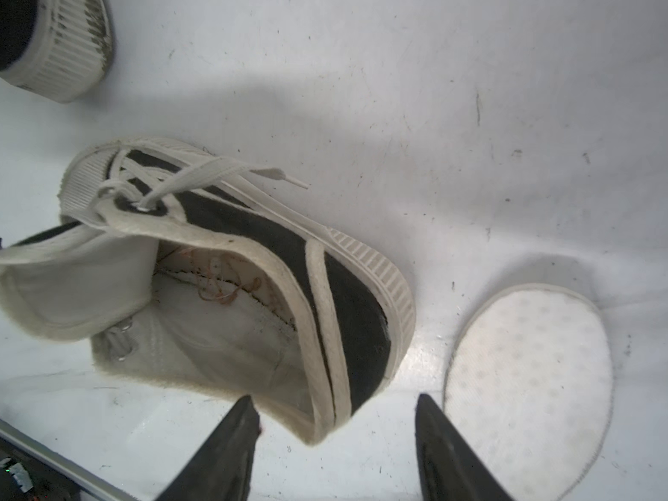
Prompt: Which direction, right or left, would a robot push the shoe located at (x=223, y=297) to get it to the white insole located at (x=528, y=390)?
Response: right

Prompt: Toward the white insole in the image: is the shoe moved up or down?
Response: down

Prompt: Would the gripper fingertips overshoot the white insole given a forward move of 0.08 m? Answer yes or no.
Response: yes

